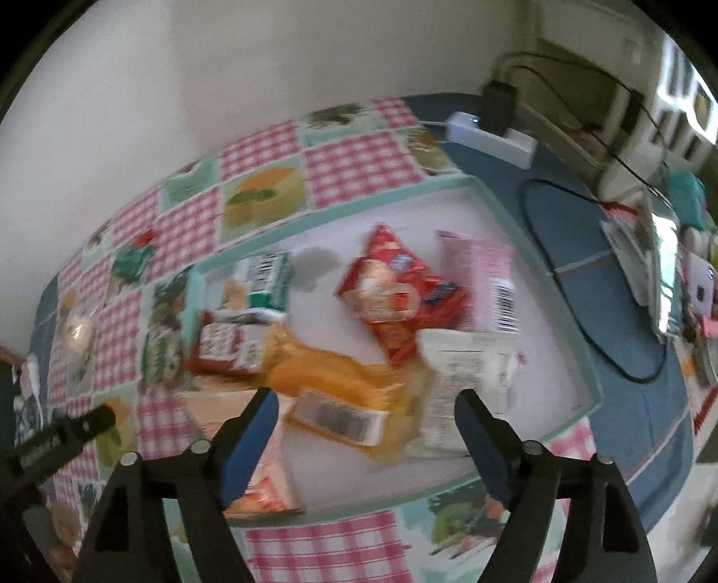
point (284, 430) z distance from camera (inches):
8
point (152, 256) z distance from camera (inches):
12
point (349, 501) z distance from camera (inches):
7
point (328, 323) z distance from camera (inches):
9
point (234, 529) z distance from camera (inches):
6
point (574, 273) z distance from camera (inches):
8
